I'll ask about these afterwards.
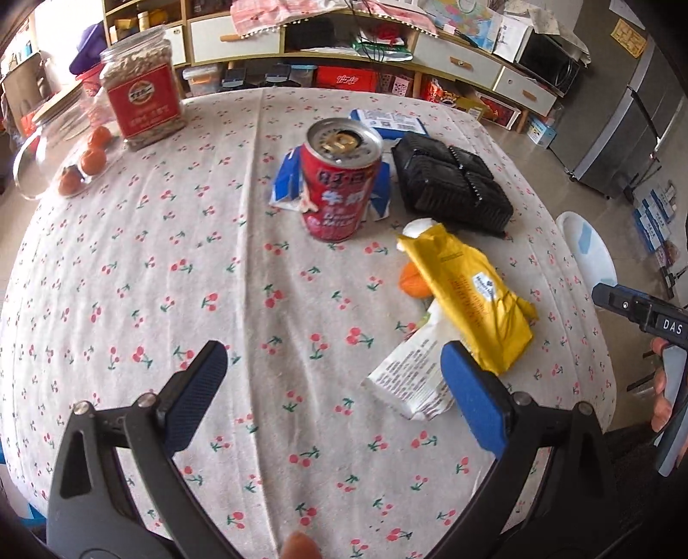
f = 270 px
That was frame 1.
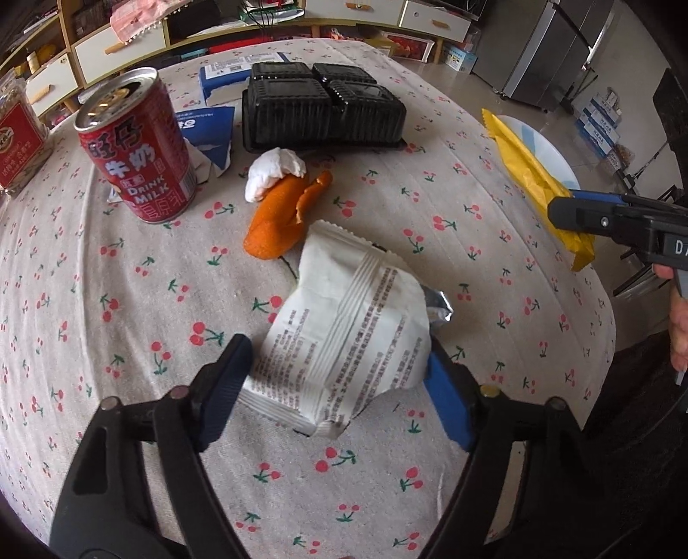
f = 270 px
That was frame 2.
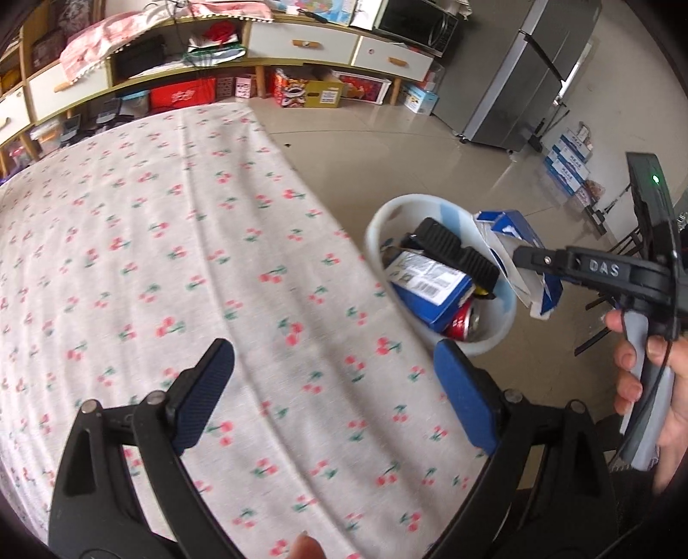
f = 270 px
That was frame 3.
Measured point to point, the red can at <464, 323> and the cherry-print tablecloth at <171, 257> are 24.2 centimetres apart.
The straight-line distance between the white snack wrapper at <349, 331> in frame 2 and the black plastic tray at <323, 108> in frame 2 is 12.6 centimetres.
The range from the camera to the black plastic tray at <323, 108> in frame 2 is 13.6 centimetres.
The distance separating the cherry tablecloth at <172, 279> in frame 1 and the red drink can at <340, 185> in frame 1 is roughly 13.9 centimetres.
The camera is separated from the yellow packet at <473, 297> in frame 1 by 16.1 centimetres.
